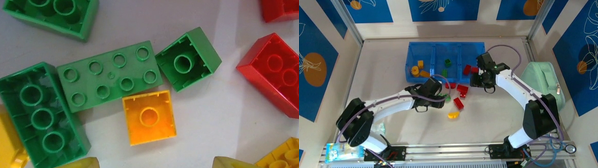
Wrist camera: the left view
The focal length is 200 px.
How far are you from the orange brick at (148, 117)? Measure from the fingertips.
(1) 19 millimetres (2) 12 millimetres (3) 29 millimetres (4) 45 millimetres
(4)
